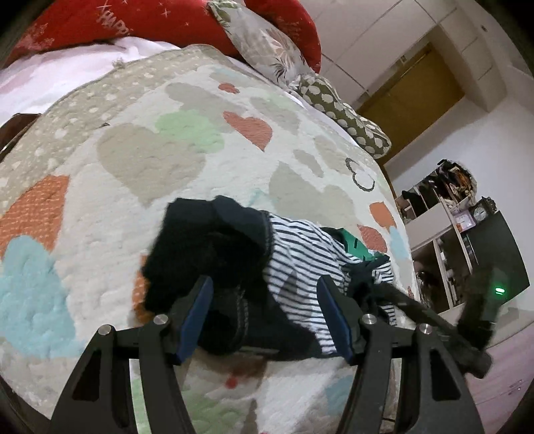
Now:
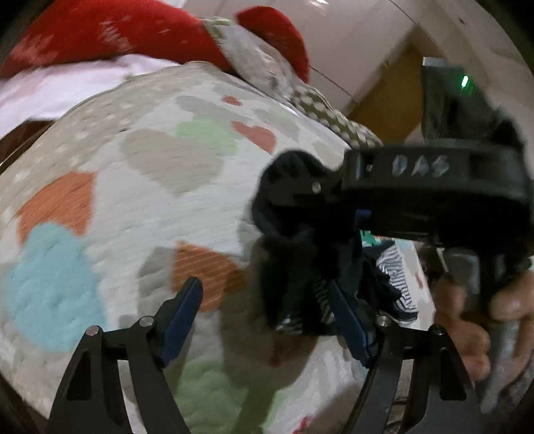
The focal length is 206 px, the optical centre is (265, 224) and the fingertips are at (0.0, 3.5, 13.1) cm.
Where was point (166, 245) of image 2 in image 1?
[129, 260]
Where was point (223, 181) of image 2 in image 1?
[199, 185]
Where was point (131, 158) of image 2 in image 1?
[105, 159]
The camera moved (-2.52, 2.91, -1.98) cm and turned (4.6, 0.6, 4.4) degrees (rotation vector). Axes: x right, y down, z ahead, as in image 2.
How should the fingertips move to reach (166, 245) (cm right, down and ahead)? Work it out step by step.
Same point in image 1: (129, 260)
Lens distortion: too large to triangulate
Estimated depth ~ 14.4 cm
Right of the camera ~ -7.6 cm
Down from the camera ~ 1.6 cm
Offset = (right, down, depth) - fingertips = (-7.6, 1.6, 14.4) - (0.0, 3.5, 13.1) = (-7.6, -1.9, 1.3) cm
If I closed now, would that point be between the fingertips? no
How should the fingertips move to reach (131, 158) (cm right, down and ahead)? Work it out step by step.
Same point in image 1: (105, 159)
Lens distortion: noticeable, but triangulation still works here
Corrected for the turn = (105, 159) rotated by (-4.6, -0.6, -4.4) degrees = (101, 189)
Parallax in y = 189 - 158 = 31 px
Pixels from centre = 189 - 224 = -35 px
Depth = (focal length * move down - pixels from centre * move ahead) / parallax = (206 * 2.91 - (-35) * (-1.98)) / 31 = (599.46 - 69.3) / 31 = 530.16 / 31 = 17.1 cm
Right of the camera ~ -13.8 cm
Down from the camera ~ -6.8 cm
Offset = (right, down, depth) - fingertips = (-13.8, -6.8, 17.1) - (0.0, 3.5, 13.1) = (-13.8, -10.3, 4.0) cm
If I closed now, would that point be between the fingertips? no
